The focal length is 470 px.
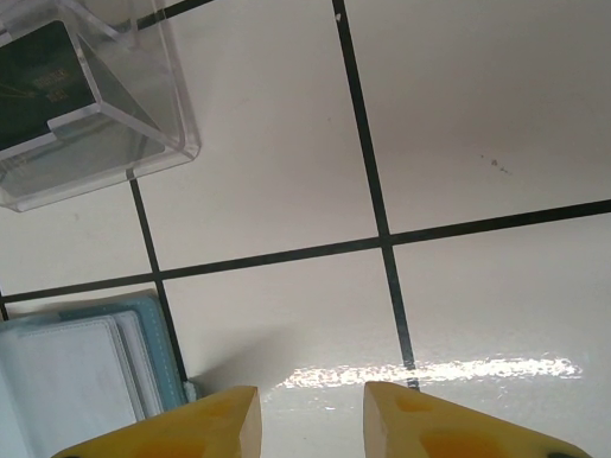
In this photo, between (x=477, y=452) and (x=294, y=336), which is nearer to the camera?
(x=477, y=452)

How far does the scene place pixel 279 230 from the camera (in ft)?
0.586

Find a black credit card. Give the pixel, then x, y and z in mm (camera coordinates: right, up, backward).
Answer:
(11, 89), at (-103, 49, -162)

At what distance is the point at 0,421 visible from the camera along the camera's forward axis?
22.4 cm

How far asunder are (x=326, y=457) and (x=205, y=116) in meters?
0.144

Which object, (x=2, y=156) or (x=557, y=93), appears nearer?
(x=557, y=93)

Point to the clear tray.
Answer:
[177,125]

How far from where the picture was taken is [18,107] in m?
0.168

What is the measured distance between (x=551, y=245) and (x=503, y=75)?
55mm

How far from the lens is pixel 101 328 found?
203 mm

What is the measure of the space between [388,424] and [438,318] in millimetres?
100

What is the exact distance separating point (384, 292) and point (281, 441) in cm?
8.1

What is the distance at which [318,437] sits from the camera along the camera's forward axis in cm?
18.9

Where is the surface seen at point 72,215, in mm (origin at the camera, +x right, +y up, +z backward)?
(-105, 6, -210)

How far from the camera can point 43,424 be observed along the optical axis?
0.733 ft

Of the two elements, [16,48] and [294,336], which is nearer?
[16,48]

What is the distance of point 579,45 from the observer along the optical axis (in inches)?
5.43

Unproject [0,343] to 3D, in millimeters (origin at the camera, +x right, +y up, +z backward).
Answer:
(-147, -55, -221)

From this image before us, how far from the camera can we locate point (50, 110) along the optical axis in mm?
169
